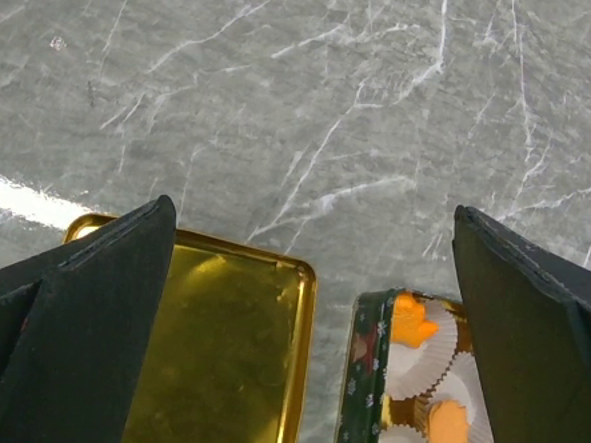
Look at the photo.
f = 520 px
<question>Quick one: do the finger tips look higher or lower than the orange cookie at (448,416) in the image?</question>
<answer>higher</answer>
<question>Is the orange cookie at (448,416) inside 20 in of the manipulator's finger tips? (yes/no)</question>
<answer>yes</answer>
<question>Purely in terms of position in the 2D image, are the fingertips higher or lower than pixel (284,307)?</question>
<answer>higher</answer>
